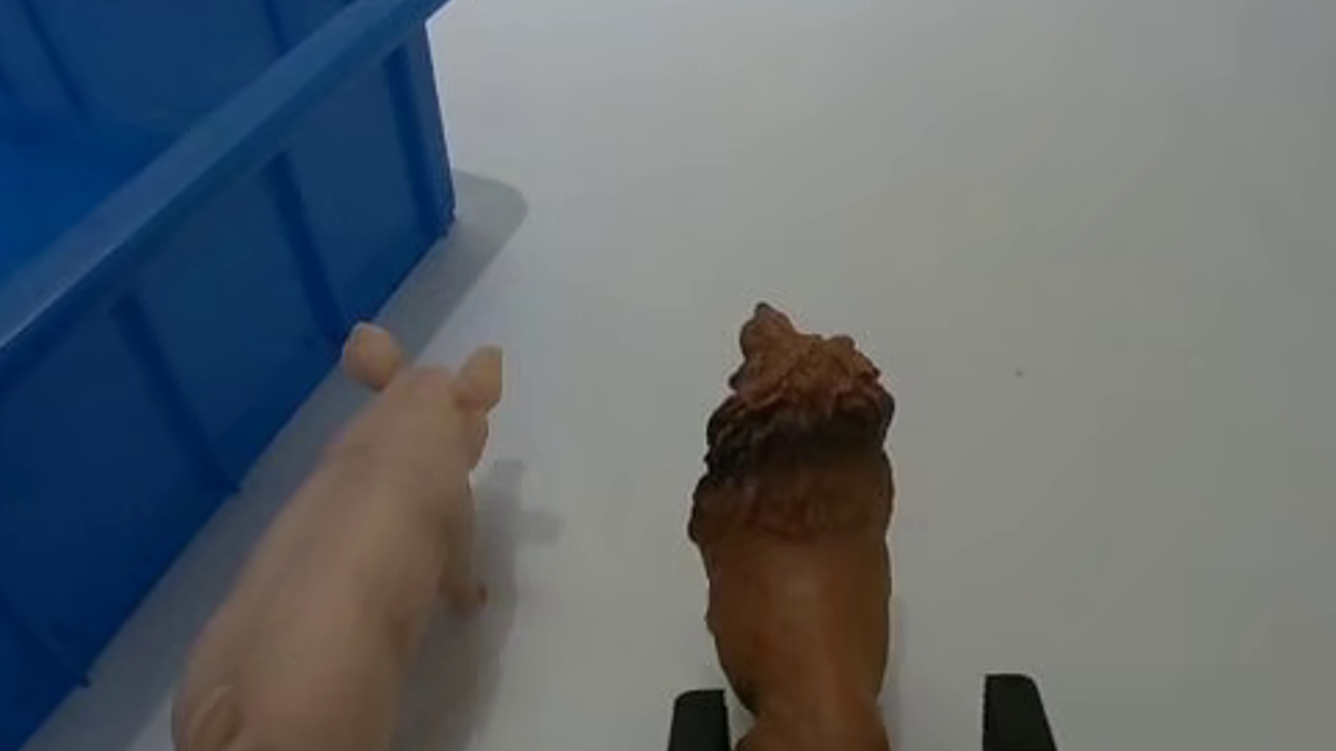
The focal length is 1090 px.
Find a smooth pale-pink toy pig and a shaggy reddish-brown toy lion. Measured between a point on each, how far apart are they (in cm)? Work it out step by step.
Smooth pale-pink toy pig: pixel (338, 614), depth ≈ 15.5 cm
Shaggy reddish-brown toy lion: pixel (793, 525), depth ≈ 16.8 cm
Offset in the image plane ≈ 6.6 cm
Depth offset = 16.8 − 15.5 = 1.3 cm
Distance = √(offset in the image plane² + depth offset²) = √(6.6² + 1.3²) = 6.7 cm
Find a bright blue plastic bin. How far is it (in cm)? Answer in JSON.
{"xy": [197, 222], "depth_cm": 18.9}
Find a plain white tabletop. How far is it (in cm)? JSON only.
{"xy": [1271, 332], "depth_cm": 28.9}
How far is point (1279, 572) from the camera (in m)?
0.235
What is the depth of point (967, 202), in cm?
31.9
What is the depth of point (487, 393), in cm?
19.4
